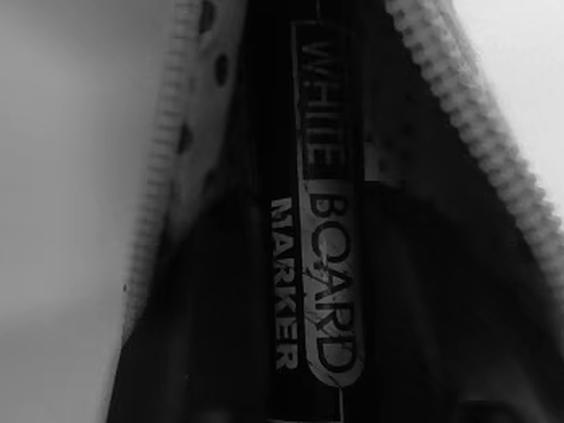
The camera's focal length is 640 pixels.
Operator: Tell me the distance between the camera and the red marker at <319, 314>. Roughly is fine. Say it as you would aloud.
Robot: Eighty-five millimetres
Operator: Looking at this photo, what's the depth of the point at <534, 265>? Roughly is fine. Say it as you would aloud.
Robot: Seventy-six millimetres
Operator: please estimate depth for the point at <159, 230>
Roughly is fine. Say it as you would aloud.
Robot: Eighty millimetres
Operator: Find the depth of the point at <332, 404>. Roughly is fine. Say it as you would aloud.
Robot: Eighty-four millimetres
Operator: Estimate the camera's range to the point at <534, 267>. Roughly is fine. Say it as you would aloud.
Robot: Seventy-six millimetres
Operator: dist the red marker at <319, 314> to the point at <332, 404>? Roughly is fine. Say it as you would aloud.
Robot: Eleven millimetres
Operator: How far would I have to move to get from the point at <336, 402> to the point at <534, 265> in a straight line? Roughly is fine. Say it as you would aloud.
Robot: Thirty millimetres
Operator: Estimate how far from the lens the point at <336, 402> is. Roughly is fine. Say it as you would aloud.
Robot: Eighty-four millimetres
